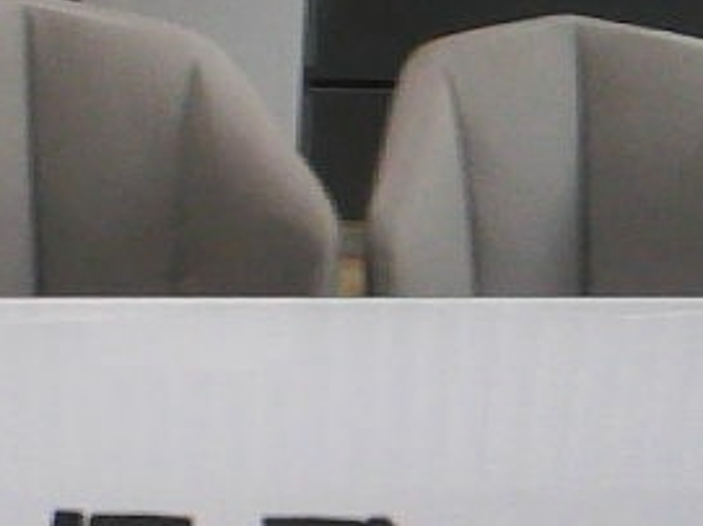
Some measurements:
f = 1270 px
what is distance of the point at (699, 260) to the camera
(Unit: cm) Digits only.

132.4

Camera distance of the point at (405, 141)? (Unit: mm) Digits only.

1242

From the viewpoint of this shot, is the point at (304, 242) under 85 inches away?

Yes

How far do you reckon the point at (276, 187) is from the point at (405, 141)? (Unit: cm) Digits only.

15.5

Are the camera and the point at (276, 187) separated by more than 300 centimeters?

No

